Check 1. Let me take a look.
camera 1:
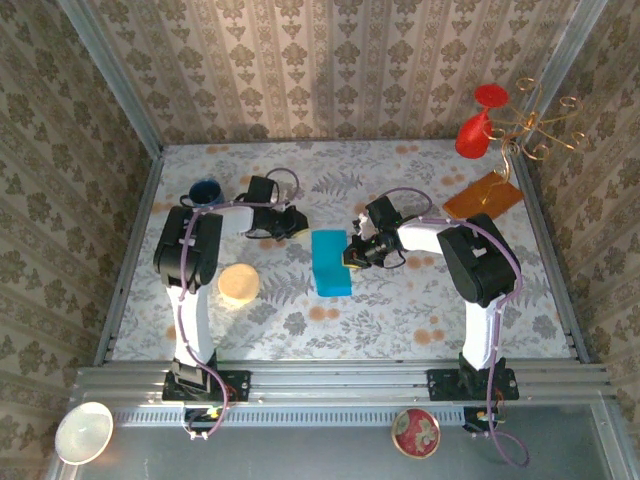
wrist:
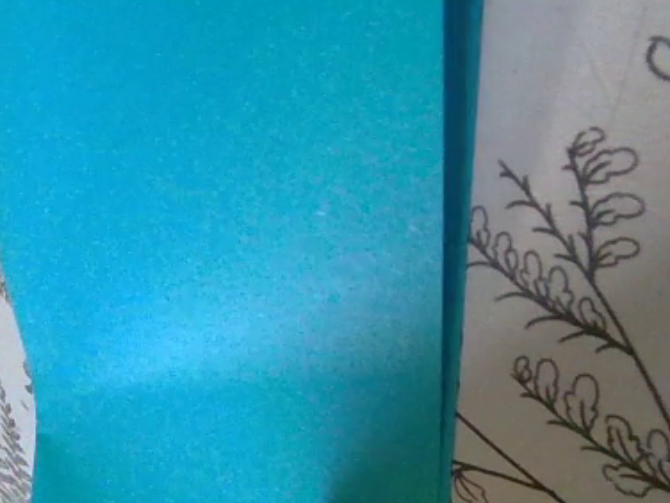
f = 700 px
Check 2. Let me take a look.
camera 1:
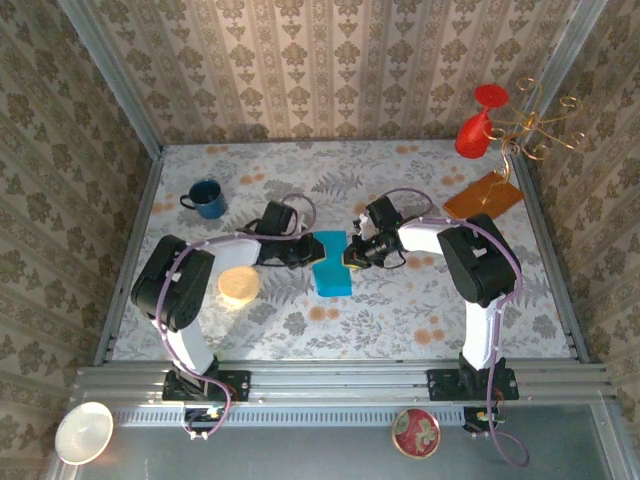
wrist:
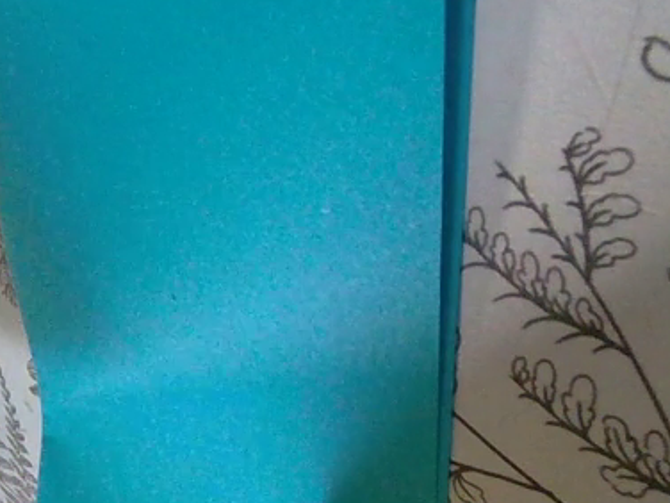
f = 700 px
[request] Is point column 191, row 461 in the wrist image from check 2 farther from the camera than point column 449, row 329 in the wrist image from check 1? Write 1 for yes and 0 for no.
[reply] 1
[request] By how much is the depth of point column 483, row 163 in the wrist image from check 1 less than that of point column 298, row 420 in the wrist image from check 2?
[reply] 26 mm
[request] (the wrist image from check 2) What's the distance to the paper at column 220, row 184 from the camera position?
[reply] approx. 79 mm
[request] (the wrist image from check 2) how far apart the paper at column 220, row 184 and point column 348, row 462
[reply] approx. 35 mm
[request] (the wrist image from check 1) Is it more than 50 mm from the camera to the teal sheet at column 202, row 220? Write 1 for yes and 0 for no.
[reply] 1
